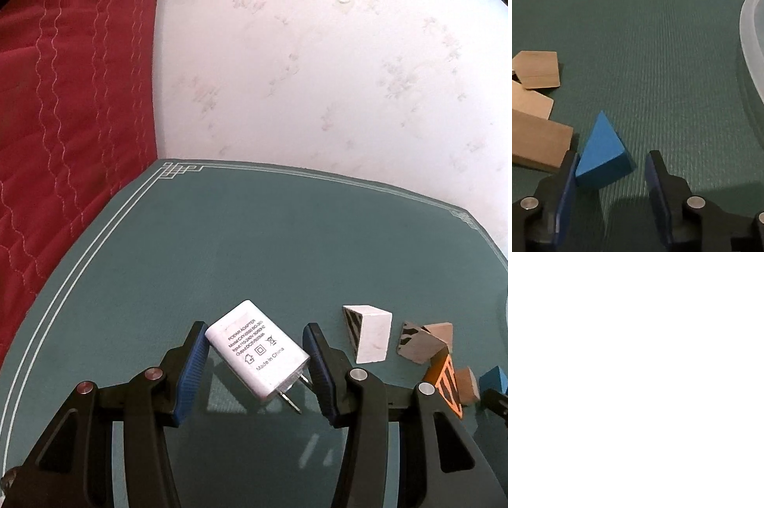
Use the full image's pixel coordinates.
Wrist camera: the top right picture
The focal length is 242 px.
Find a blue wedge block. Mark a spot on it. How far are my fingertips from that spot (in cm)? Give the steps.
Where the fingertips would meet: at (616, 160), depth ≈ 12.9 cm
Blue wedge block: at (602, 153), depth ≈ 10.8 cm
Ahead = object depth - fingertip depth = 10.8 - 12.9 = -2.1 cm
Right of the fingertips ≈ -0.7 cm
Down from the fingertips ≈ -0.9 cm
Straight-line distance = sqrt(ahead^2 + right^2 + down^2) = sqrt((-2.1)^2 + (-0.7)^2 + (-0.9)^2) = 2.4 cm
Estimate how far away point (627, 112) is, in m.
0.15
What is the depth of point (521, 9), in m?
0.27
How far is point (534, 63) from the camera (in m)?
0.17
